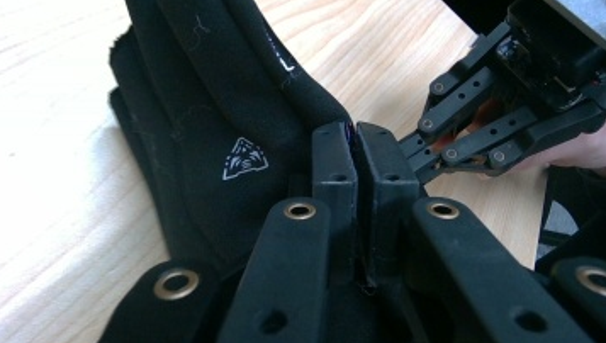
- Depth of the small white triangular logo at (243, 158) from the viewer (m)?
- 0.126 m.
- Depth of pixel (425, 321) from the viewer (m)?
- 0.069 m.
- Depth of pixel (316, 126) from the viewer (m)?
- 0.119 m.
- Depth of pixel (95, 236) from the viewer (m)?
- 0.142 m.
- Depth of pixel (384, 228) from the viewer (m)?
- 0.085 m.
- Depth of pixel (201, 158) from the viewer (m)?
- 0.132 m.
